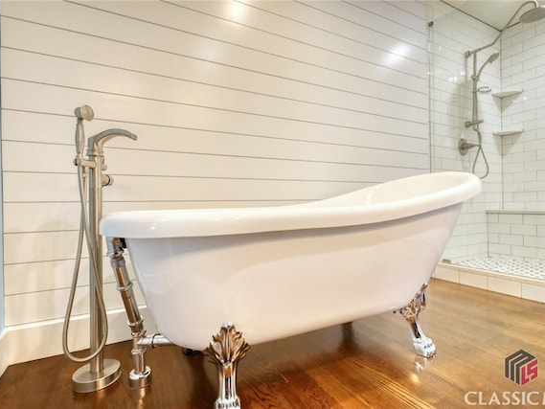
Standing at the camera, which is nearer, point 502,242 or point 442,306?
point 442,306

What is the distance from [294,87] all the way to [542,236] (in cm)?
242

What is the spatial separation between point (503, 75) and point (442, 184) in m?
2.44

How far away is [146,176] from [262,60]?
2.95ft

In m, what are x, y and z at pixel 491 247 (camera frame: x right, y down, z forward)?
(2.00, 0.39, 2.55)

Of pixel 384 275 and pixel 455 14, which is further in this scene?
pixel 455 14

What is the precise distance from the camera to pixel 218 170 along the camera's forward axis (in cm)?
145

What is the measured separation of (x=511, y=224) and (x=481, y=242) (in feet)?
1.01

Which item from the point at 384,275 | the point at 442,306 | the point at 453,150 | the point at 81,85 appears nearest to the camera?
the point at 384,275

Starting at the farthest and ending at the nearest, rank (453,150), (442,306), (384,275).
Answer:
(453,150), (442,306), (384,275)

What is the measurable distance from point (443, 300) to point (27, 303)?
2.06 meters

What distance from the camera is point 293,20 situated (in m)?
1.68

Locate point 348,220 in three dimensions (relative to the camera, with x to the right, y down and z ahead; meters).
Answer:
(0.21, 0.05, 0.78)

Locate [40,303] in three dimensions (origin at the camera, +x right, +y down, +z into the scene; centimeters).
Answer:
(-90, 39, 112)

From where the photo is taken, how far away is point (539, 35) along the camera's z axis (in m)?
2.50

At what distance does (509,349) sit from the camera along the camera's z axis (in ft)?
3.59

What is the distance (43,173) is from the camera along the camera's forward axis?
1.12 meters

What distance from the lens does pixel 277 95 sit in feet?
5.31

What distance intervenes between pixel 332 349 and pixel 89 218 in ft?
3.33

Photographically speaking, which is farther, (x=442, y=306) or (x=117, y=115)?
(x=442, y=306)

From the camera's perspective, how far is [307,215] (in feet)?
2.38

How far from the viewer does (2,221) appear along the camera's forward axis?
1.05 metres

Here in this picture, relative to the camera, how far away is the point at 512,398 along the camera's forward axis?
0.80 metres
